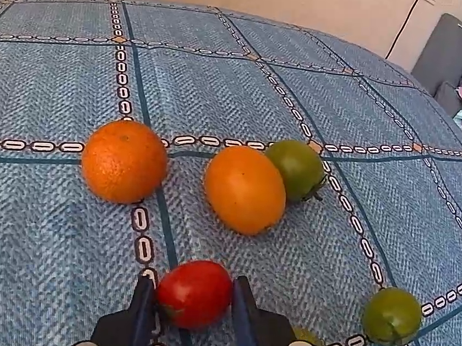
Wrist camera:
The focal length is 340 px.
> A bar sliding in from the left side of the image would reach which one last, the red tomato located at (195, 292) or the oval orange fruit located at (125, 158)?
The red tomato
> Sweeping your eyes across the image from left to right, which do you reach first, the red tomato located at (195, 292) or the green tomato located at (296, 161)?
The red tomato
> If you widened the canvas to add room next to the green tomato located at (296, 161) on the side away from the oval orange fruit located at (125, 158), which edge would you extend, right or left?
Right
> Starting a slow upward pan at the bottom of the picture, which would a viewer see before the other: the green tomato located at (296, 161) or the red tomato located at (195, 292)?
The red tomato
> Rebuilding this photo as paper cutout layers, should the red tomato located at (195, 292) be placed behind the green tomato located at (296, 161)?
No
